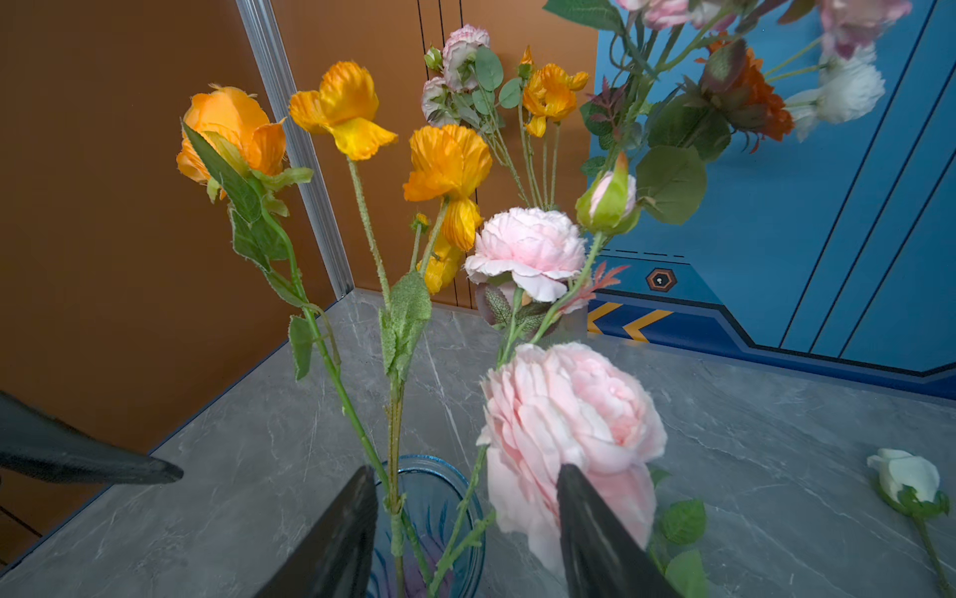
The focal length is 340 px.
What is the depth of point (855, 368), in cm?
51.9
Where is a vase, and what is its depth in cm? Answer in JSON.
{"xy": [433, 484], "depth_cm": 22.7}
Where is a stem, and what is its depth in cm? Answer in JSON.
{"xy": [386, 293], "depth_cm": 21.0}
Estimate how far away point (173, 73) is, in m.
0.552
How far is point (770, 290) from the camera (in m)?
0.520
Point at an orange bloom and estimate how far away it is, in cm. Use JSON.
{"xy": [552, 85], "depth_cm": 35.8}
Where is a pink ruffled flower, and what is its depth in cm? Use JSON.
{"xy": [569, 409], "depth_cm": 11.3}
